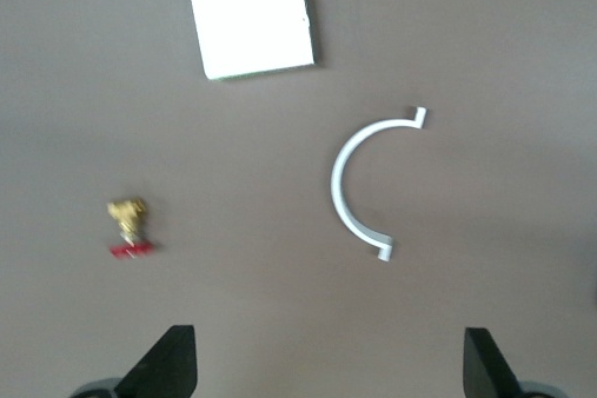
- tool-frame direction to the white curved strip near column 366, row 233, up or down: Down.
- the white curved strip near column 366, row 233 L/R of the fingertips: Right.
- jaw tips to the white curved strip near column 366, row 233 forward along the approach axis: 42.3 centimeters.
